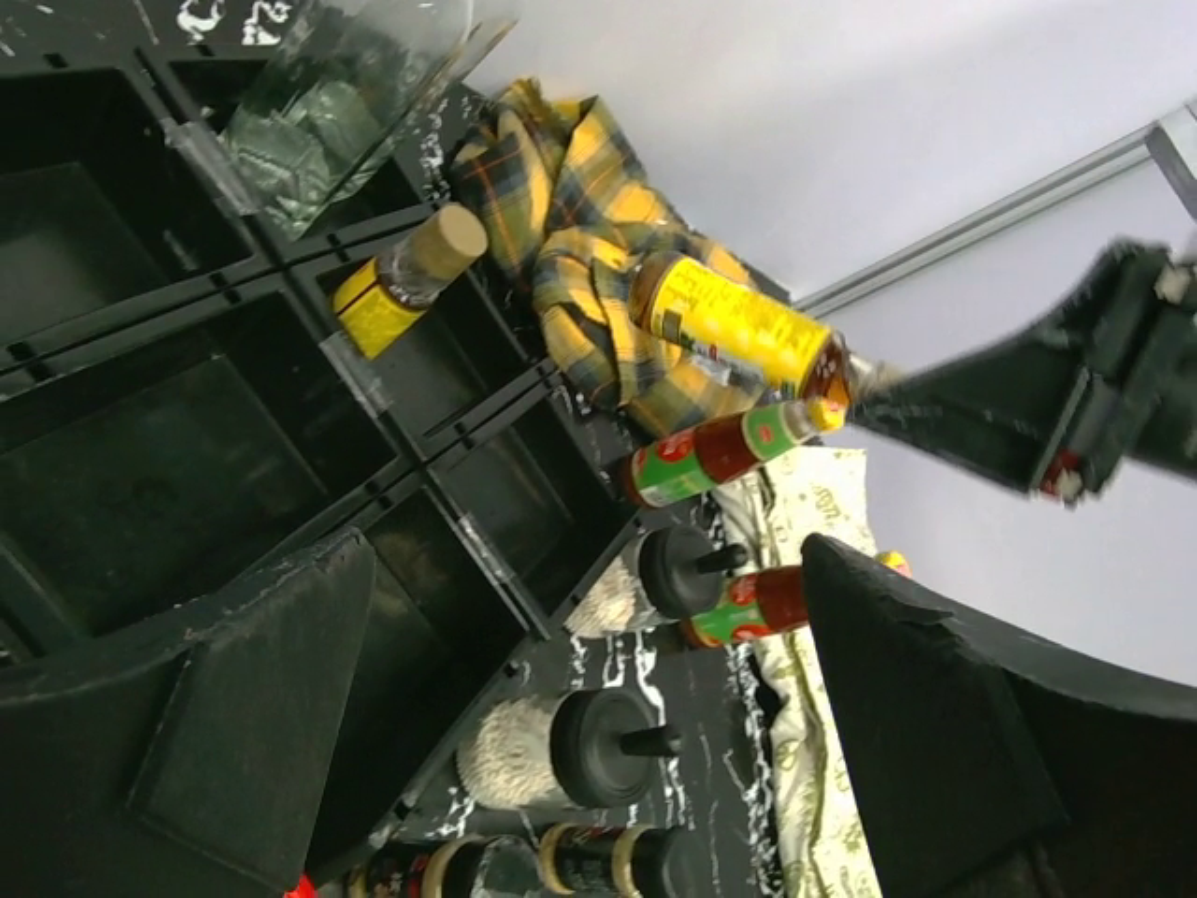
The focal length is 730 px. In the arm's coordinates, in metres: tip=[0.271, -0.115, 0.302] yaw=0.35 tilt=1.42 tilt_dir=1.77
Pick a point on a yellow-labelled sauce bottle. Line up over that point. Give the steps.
Yellow-labelled sauce bottle: at (384, 298)
Spot straight below the gripper: (153, 707)
Offset right in the picture ≈ 0.026 m
Offset up in the picture ≈ 0.193 m
Picture right, in the arm's axes = (cos(yaw), sin(yaw)) = (cos(0.35), sin(0.35)) = (0.939, 0.343)
Picture up, in the arm's axes = (-sin(yaw), cos(yaw)) = (-0.343, 0.939)
Move = offset right * picture right + offset up * picture up = 0.026 * (0.939, 0.343) + 0.193 * (-0.343, 0.939) = (-0.042, 0.190) m
Target = tip + move = (0.271, -0.115) + (-0.042, 0.190) = (0.229, 0.075) m
Length of the move = sqrt((-0.042)^2 + 0.190^2) = 0.195 m
Lined up already (within 0.02 m)? 0.195 >= 0.02, so no
